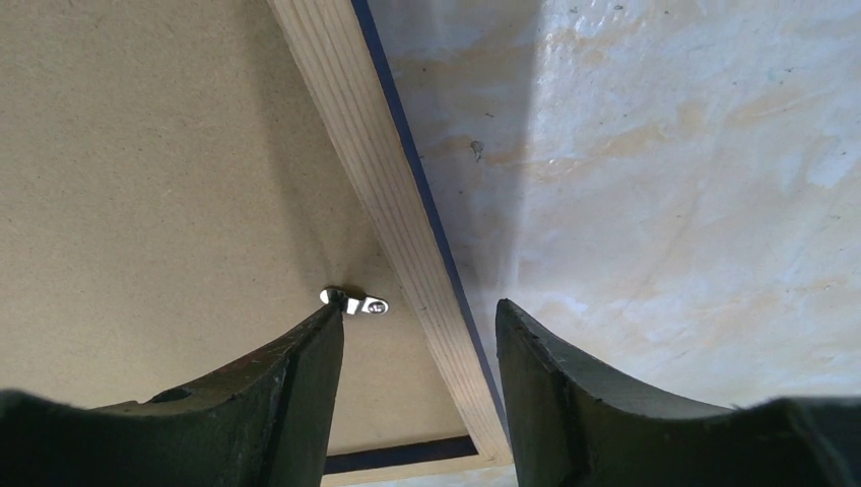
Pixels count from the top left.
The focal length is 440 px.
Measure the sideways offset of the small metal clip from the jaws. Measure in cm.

left by 2.1 centimetres

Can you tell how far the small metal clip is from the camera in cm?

approximately 15.0 centimetres

